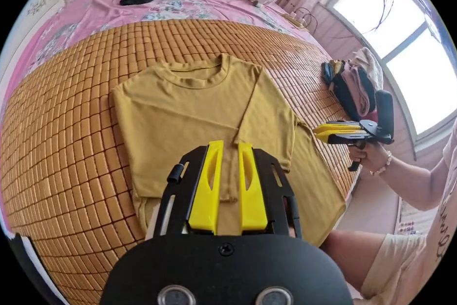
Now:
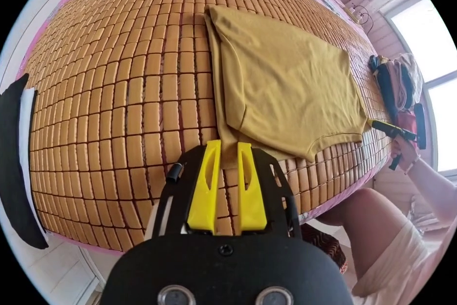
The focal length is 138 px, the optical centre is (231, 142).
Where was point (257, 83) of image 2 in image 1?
hidden
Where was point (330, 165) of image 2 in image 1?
hidden
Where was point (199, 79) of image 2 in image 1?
hidden
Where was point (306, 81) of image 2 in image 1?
hidden
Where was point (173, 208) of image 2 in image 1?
on the gripper
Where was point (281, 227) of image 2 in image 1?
on the gripper
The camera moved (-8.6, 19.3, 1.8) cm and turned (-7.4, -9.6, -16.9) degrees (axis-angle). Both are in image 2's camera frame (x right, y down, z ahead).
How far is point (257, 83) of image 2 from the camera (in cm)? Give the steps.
Same point in image 1: hidden, so can't triangulate
Depth ≈ 21.4 cm
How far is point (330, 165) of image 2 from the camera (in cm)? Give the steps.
Same point in image 1: hidden, so can't triangulate
Depth ≈ 24.2 cm
